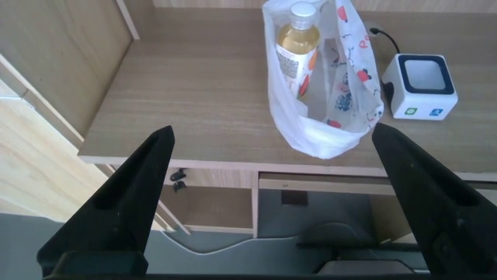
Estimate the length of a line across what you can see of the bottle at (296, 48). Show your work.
Physical size ≈ 6.6 cm
Opposite edges: (277, 45), (317, 53)
Size in the image = √((317 − 277)² + (53 − 45)²) = 41 px
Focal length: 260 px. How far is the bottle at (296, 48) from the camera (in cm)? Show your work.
Distance = focal length × physical size / size in the image = 260 × 6.6 / 41 = 41.9 cm
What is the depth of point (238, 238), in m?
1.04
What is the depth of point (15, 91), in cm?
36.3
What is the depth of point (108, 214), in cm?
7.9
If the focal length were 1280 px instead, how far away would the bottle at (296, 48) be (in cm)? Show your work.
Distance = focal length × physical size / size in the image = 1280 × 6.6 / 41 = 206.0 cm
